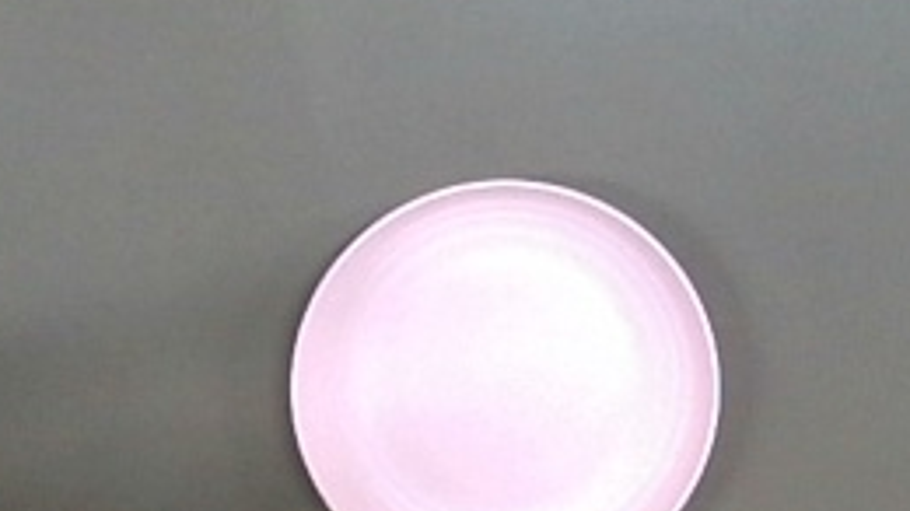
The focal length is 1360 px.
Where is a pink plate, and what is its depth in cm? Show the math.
Pixel: (502, 369)
Opposite edges: (316, 484), (695, 294)
Size in the image = sqrt((695 - 316)**2 + (484 - 294)**2) = 424 px
Physical size ~ 19.7 cm
Depth = focal length * physical size / size in the image = 1360 * 19.7 / 424 = 63.2 cm
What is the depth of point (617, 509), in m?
0.644
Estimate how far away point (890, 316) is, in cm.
64.1
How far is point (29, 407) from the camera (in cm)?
65.1
